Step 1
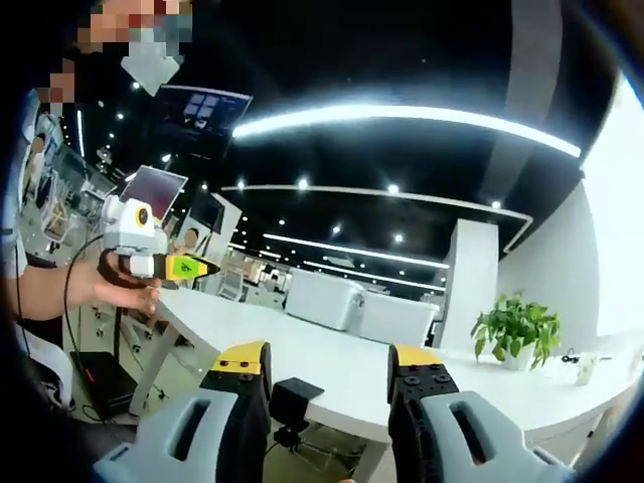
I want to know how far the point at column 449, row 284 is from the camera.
2.774 metres or so.
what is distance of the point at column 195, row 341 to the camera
I'd estimate 0.277 metres.
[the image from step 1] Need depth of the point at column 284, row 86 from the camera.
1.954 metres from the camera.
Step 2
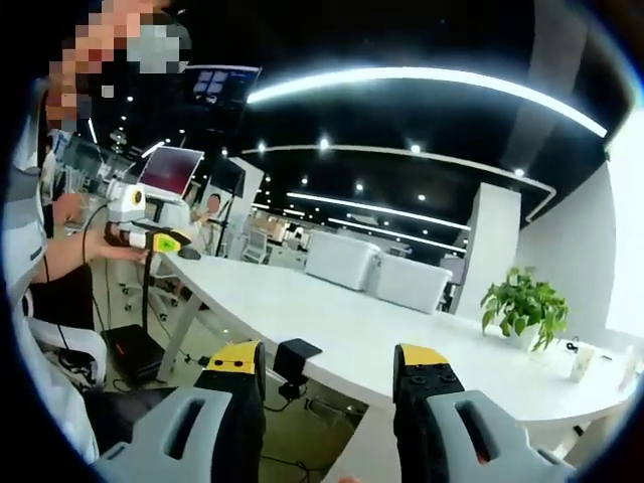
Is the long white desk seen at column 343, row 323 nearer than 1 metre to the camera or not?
yes
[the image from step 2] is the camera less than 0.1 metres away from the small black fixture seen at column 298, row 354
no
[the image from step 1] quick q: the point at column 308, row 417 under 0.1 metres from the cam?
no
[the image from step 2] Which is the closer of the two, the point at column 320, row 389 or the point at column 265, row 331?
That's the point at column 265, row 331.
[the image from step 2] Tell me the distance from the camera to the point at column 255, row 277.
I'd estimate 0.725 metres.
